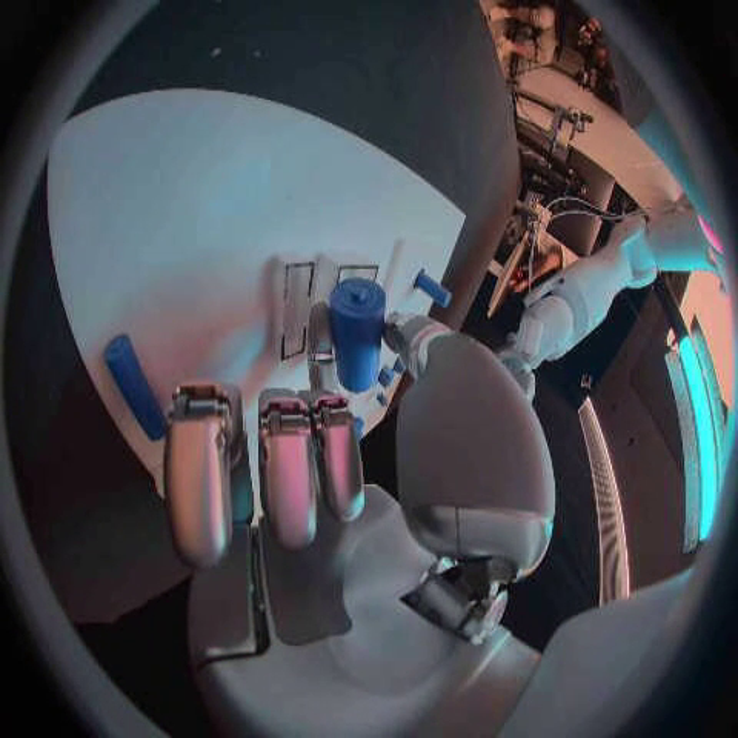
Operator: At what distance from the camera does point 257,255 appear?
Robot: 3.8 in
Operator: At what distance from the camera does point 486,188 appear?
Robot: 10.5 in
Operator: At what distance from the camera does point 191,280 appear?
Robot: 3.0 in
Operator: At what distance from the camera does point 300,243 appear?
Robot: 4.5 in
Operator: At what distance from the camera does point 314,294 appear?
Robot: 5.3 in
